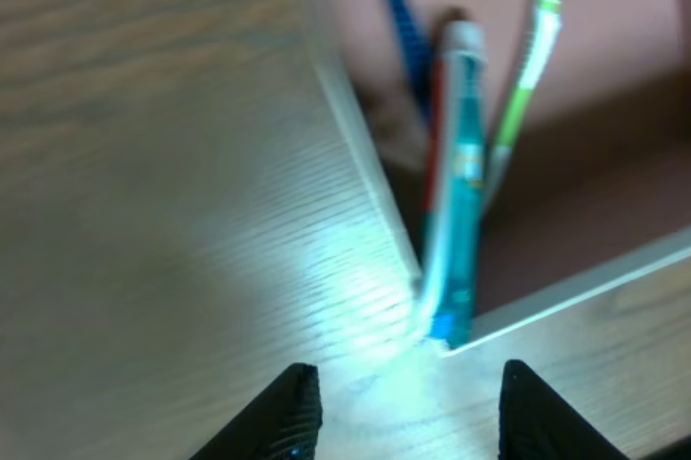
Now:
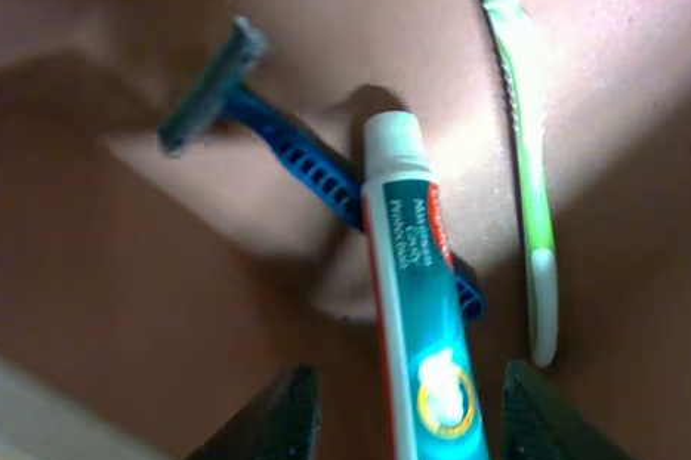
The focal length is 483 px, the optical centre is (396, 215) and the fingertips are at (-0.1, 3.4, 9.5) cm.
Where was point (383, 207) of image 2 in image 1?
[462, 64]
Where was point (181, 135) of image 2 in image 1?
out of view
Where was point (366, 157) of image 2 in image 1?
[446, 39]
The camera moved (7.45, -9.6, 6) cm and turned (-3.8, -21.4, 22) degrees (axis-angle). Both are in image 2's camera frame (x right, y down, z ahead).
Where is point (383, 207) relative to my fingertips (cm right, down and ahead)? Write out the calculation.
Same point in image 1: (462, 64)
Lens distortion: small
Without the rotation = (462, 64) rotated by (3.8, 21.4, -22) degrees = (584, -43)
Parallax in y = -43 - 207 = -250 px
Pixels from centre = -43 - 215 = -258 px
Depth = (focal length · move down - pixels from centre · move ahead) / parallax = (483 · (-9.6) - (-258) · 6) / (-250) = (-4636.8 - (-1548)) / (-250) = -3088.8 / (-250) = 12.4 cm
Right of the camera = (x - centre x) · depth / focal length = (383 - 396) · 12.4 / 483 = -0.3 cm
Down from the camera = (y - centre y) · depth / focal length = (207 - 215) · 12.4 / 483 = -0.2 cm
From the fingertips = (right, down, depth) - fingertips = (-0.3, -0.2, 12.4) - (-0.1, 3.4, 9.5) = (-0.2, -3.6, 2.9) cm
Between the fingers? no
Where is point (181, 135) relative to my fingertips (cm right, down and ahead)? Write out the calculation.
Same point in image 1: out of view, so can't triangulate
Depth ≈ 13.6 cm
Right of the camera = (x - centre x) · depth / focal length = (181 - 396) · 13.6 / 483 = -6.1 cm
Down from the camera = (y - centre y) · depth / focal length = (135 - 215) · 13.6 / 483 = -2.3 cm
From the fingertips = (right, down, depth) - fingertips = (-6.1, -2.3, 13.6) - (-0.1, 3.4, 9.5) = (-6.0, -5.7, 4.1) cm
Between the fingers? no
